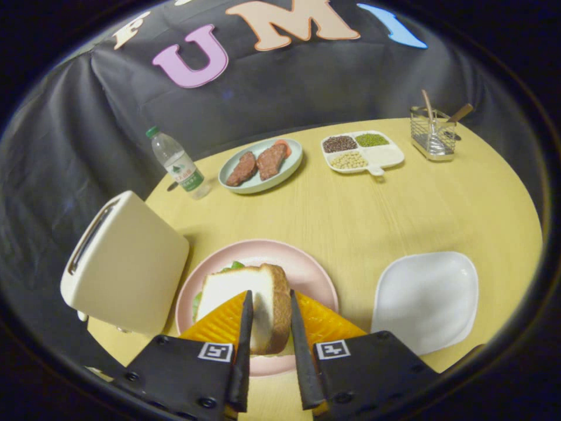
**How far off is point 250,78 from whoever took this picture?**
0.480m.

**How far off is point 148,145 from whoever took this picture?**
0.672m.

**How far off is point 231,255 from whoever took this picture?**
0.266m.

**How far off is point 244,299 from whoever took this picture?**
0.119m.

**How far off is point 258,241 from whoever took this picture?**
0.263m.

**How far off is point 218,240 from whoever took this picture?**
0.320m.

**depth of point 253,182**
0.412m.

**Calculate the distance from point 148,145 to point 258,241.**
0.804m.

